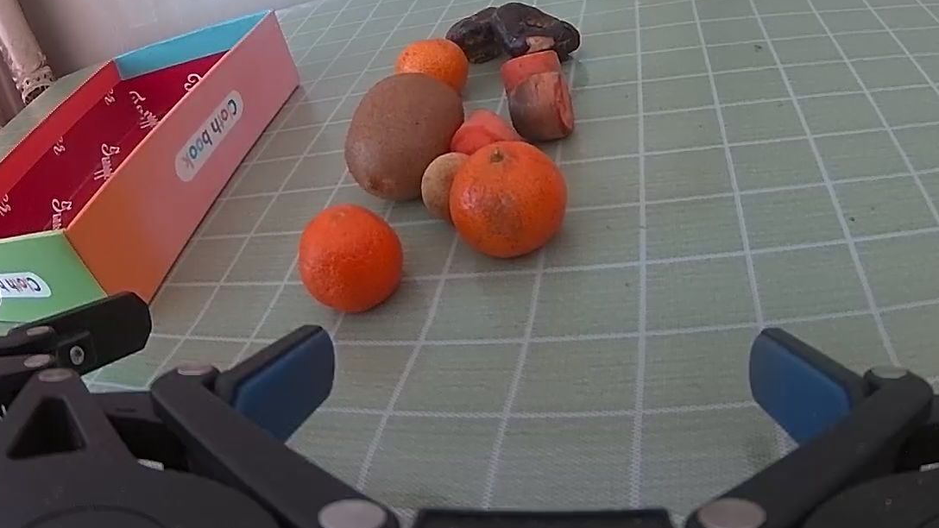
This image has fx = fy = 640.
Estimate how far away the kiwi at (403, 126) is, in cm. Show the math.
True size ≈ 5.7 cm
Opposite edges: (370, 193), (429, 75)
Apparent size = √((429 - 370)² + (193 - 75)²) = 132 px
Distance = focal length × true size / apparent size = 640 × 5.7 / 132 = 27.6 cm
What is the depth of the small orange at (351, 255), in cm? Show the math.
True size ≈ 3.7 cm
Opposite edges: (327, 305), (373, 212)
Apparent size = √((373 - 327)² + (305 - 212)²) = 104 px
Distance = focal length × true size / apparent size = 640 × 3.7 / 104 = 22.8 cm
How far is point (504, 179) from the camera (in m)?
0.216
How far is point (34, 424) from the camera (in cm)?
6.2
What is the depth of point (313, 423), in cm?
18.3
